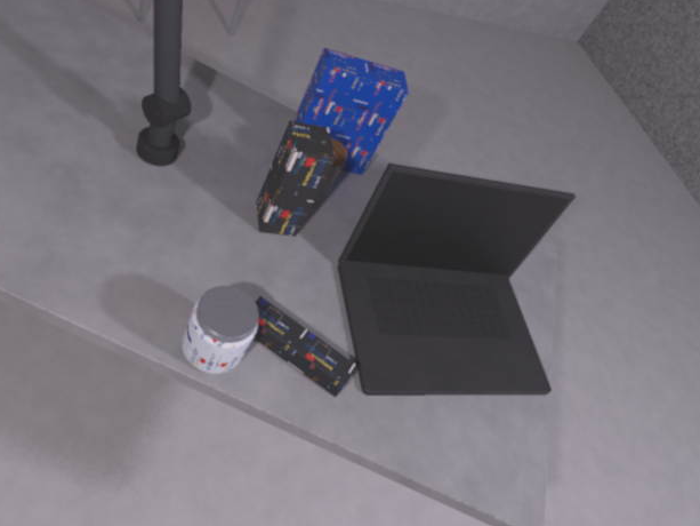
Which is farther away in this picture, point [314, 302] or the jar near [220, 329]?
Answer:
point [314, 302]
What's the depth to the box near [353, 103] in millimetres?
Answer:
1101 millimetres
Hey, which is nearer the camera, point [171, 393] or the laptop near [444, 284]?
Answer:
the laptop near [444, 284]
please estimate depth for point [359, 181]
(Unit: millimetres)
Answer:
1234 millimetres
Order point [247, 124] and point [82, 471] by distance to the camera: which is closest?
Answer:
point [247, 124]
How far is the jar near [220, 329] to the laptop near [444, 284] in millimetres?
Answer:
474 millimetres
